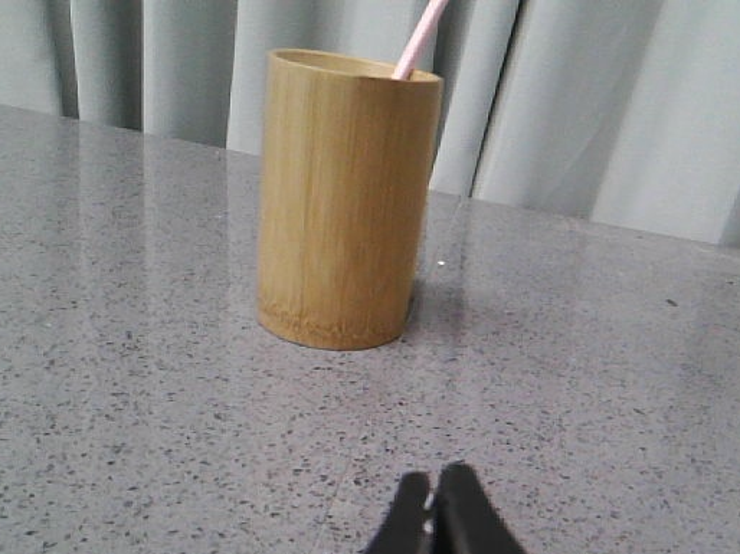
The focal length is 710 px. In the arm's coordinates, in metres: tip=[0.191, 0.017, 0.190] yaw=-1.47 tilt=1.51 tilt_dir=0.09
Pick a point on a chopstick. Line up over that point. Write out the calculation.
Chopstick: at (419, 36)
Going straight down, the gripper lands: below the picture
Gap right in the picture ≈ -0.016 m
Gap up in the picture ≈ 0.289 m
Picture right, in the arm's axes = (cos(yaw), sin(yaw)) = (cos(-1.47), sin(-1.47)) = (0.101, -0.995)
Picture up, in the arm's axes = (-sin(yaw), cos(yaw)) = (0.995, 0.101)
Move = gap right × picture right + gap up × picture up = -0.016 × (0.101, -0.995) + 0.289 × (0.995, 0.101) = (0.286, 0.045) m
New position = tip + move = (0.191, 0.017) + (0.286, 0.045) = (0.477, 0.062) m
Distance to move = √(0.286² + 0.045²) = 0.290 m
Already lined up (within 0.02 m)? 0.290 ≥ 0.02, so no
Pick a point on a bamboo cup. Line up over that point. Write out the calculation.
Bamboo cup: at (347, 200)
Going straight down, the gripper lands: below the picture
Gap right in the picture ≈ -0.041 m
Gap up in the picture ≈ 0.213 m
Picture right, in the arm's axes = (cos(yaw), sin(yaw)) = (cos(-1.47), sin(-1.47)) = (0.101, -0.995)
Picture up, in the arm's axes = (-sin(yaw), cos(yaw)) = (0.995, 0.101)
Move = gap right × picture right + gap up × picture up = -0.041 × (0.101, -0.995) + 0.213 × (0.995, 0.101) = (0.208, 0.062) m
New position = tip + move = (0.191, 0.017) + (0.208, 0.062) = (0.399, 0.079) m
Distance to move = √(0.208² + 0.062²) = 0.217 m
Already lined up (within 0.02 m)? 0.217 ≥ 0.02, so no
